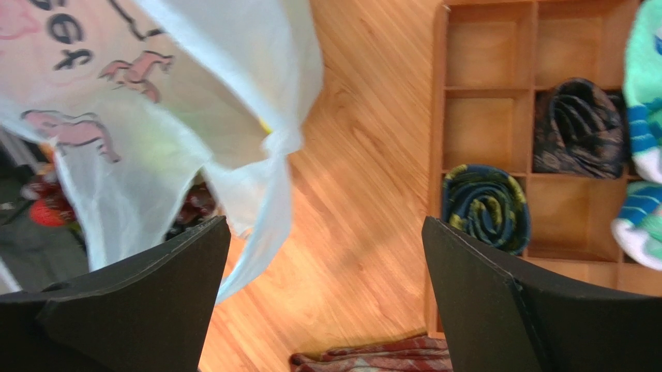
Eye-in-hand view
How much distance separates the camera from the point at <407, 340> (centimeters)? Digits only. 38.7
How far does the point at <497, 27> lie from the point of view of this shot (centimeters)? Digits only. 36.4
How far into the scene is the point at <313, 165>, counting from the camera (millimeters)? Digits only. 407
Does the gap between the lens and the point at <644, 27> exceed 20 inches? nope
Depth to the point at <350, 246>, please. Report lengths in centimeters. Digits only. 40.4
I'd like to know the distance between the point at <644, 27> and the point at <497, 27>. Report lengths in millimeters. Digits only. 121
